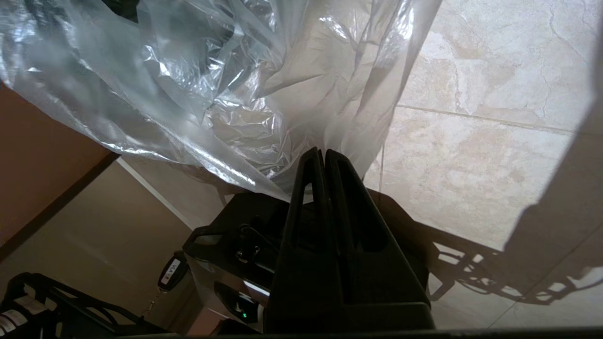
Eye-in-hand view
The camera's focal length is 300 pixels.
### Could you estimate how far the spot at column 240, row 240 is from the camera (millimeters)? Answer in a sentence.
Measured from the camera, the spot at column 240, row 240 is 470 mm away.

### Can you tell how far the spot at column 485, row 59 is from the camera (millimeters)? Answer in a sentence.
The camera sees the spot at column 485, row 59 at a depth of 325 mm.

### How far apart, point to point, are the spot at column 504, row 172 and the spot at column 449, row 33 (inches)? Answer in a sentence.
Going straight from the spot at column 504, row 172 to the spot at column 449, row 33 covers 8.6 in.

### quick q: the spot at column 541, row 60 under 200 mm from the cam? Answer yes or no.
no

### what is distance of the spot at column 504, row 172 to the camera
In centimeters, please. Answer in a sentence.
The estimated depth of the spot at column 504, row 172 from the camera is 42.0 cm.

